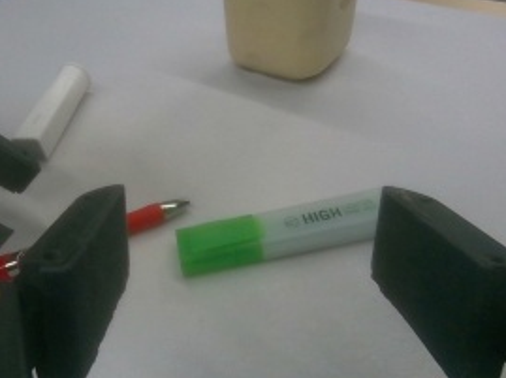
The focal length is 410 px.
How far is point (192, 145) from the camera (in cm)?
27.1
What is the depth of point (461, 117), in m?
0.270
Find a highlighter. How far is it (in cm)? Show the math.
Position in the image: (254, 237)
Opposite edges: (276, 208), (285, 256)
Size in the image = √((285 - 276)² + (256 - 208)²) = 49 px
True size ≈ 2.4 cm
Distance = focal length × true size / size in the image = 410 × 2.4 / 49 = 20.1 cm
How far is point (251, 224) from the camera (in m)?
0.197
